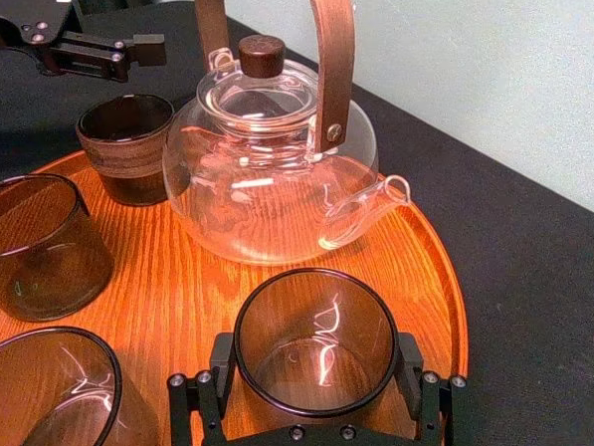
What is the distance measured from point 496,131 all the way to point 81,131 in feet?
1.102

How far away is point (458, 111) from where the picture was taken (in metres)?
0.371

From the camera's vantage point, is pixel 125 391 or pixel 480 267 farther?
pixel 480 267

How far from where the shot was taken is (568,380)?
0.202m

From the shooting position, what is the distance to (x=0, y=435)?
166mm

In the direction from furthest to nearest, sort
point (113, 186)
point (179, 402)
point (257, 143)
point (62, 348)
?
point (113, 186), point (257, 143), point (62, 348), point (179, 402)

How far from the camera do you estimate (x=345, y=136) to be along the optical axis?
0.677 feet

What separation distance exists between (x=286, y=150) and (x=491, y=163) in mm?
221

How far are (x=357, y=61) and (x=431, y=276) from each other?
303mm

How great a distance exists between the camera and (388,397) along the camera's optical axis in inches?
7.38

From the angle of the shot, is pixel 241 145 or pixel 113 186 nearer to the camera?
pixel 241 145

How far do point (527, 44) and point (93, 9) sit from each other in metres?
0.831

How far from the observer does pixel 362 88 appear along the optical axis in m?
0.464

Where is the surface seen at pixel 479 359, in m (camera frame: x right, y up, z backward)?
(0.100, -0.075, -0.211)

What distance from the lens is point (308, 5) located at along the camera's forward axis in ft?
1.592

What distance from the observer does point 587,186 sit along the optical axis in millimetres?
302

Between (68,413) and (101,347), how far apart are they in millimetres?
70

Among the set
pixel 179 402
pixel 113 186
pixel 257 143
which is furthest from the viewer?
pixel 113 186

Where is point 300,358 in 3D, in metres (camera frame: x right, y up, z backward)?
(0.002, -0.069, -0.198)

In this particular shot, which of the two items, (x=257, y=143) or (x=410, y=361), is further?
(x=257, y=143)

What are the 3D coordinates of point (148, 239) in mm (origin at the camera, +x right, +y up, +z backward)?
(-104, -12, -276)

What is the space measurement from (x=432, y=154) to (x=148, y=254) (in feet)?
0.836

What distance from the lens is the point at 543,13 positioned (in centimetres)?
28.2
